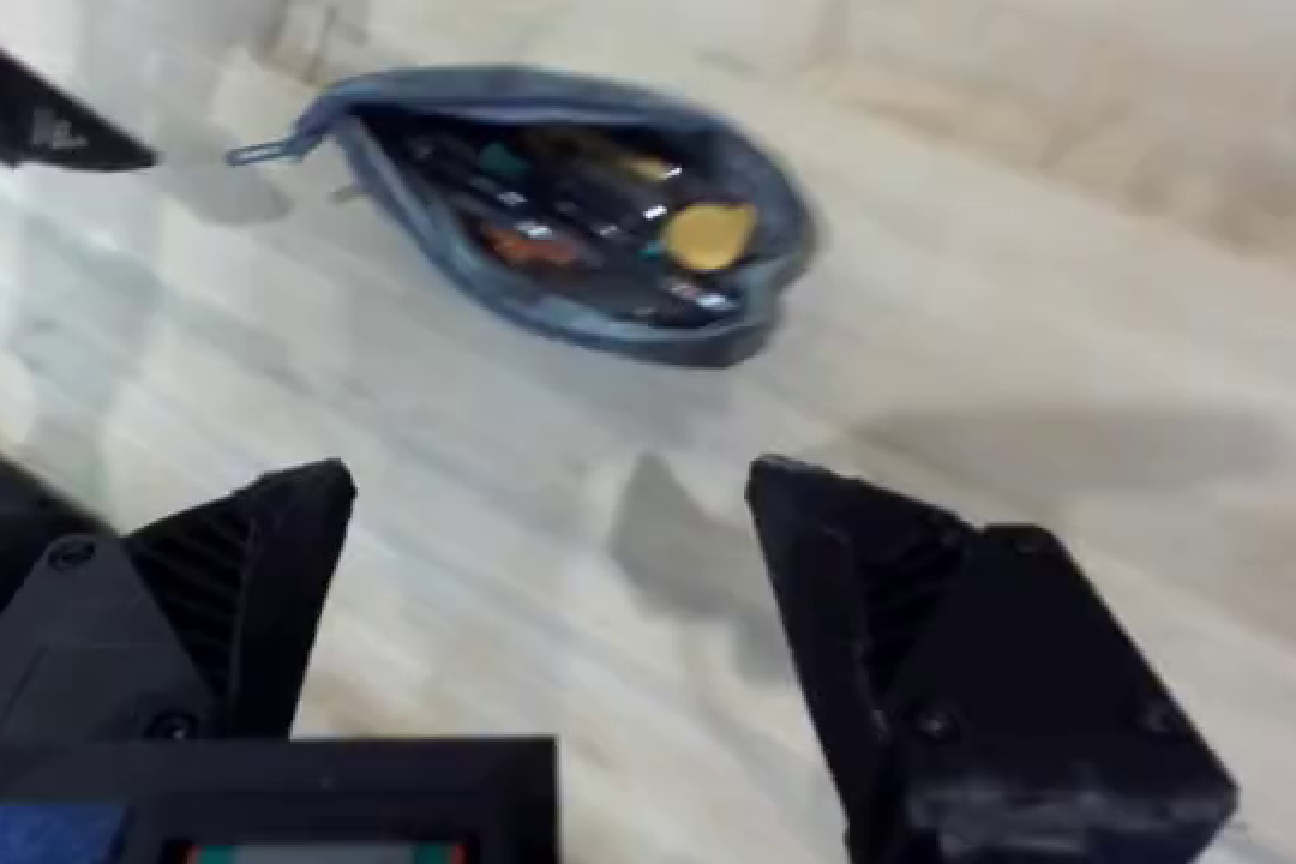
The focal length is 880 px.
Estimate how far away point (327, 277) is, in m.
0.482
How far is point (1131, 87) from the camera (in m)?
0.369
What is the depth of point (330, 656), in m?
0.483
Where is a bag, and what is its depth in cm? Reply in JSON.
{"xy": [481, 94], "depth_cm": 35.9}
